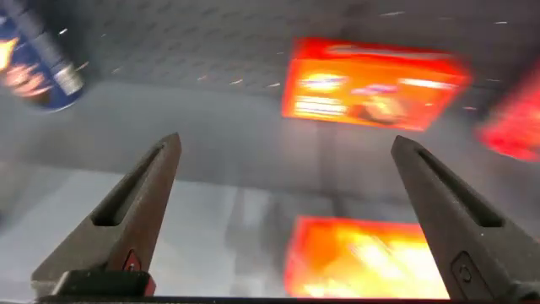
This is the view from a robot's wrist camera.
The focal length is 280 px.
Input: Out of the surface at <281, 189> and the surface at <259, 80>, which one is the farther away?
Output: the surface at <259, 80>
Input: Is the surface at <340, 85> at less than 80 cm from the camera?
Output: yes
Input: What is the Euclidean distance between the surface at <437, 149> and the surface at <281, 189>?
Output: roughly 23.9 cm
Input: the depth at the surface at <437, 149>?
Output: roughly 39.6 cm
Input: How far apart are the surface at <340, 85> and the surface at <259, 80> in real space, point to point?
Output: roughly 12.7 cm
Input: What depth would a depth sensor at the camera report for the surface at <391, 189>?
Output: roughly 35.4 cm
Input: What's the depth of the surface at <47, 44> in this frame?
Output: roughly 34.5 cm
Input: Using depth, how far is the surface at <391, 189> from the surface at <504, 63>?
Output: roughly 24.5 cm
